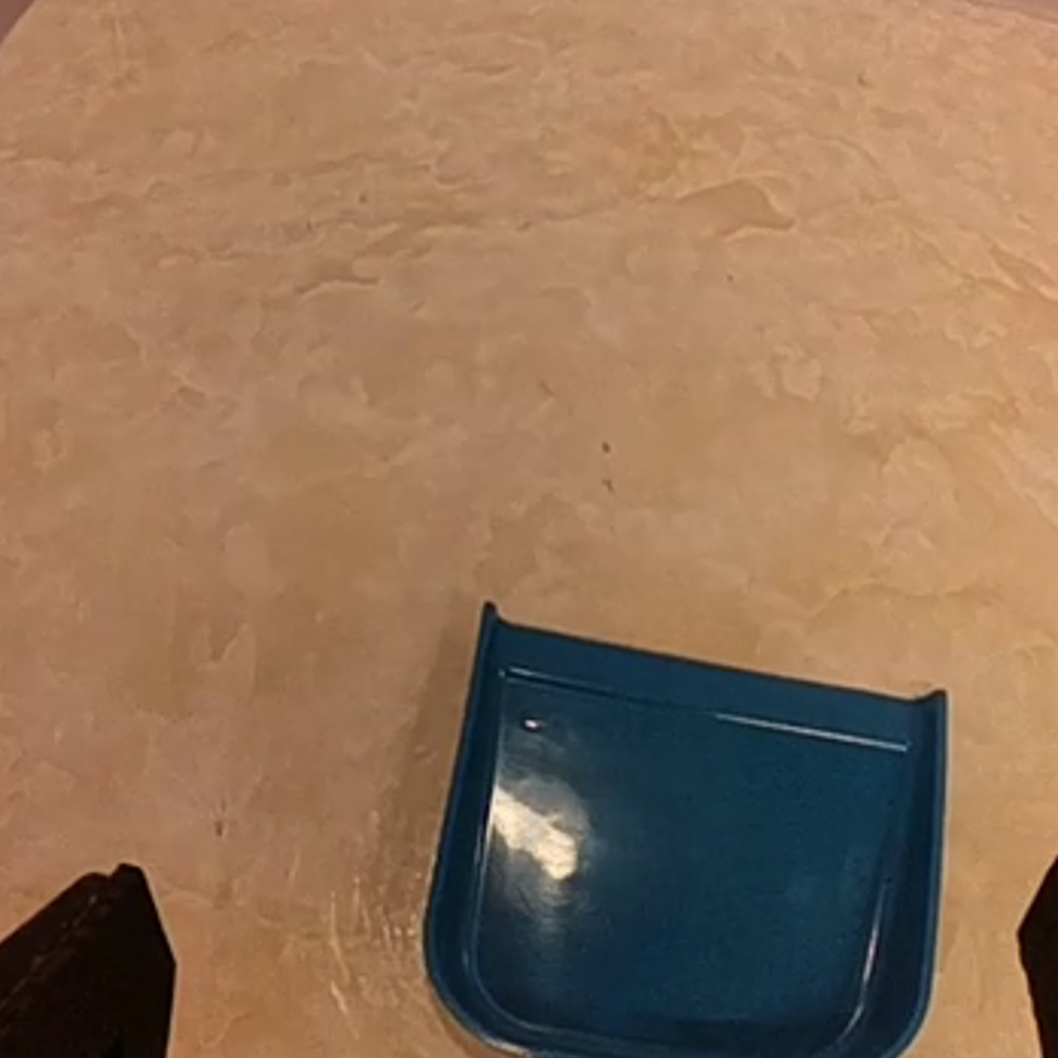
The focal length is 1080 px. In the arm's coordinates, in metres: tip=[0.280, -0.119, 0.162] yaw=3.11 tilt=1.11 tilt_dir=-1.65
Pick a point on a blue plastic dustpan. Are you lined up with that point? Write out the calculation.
Blue plastic dustpan: at (688, 858)
Spot straight below the gripper: (522, 1038)
Gap right in the picture ≈ 0.041 m
Gap up in the picture ≈ 0.045 m
Picture right, in the arm's axes = (cos(yaw), sin(yaw)) = (cos(3.11), sin(3.11)) = (-1.000, 0.032)
Picture up, in the arm's axes = (-sin(yaw), cos(yaw)) = (-0.032, -1.000)
Move = gap right · picture right + gap up · picture up = 0.041 · (-1.000, 0.032) + 0.045 · (-0.032, -1.000) = (-0.042, -0.044) m
Target = tip + move = (0.280, -0.119) + (-0.042, -0.044) = (0.238, -0.163) m
Length of the move = √((-0.042)² + (-0.044)²) = 0.061 m
Lined up (within 0.02 m)? 0.061 ≥ 0.02, so no
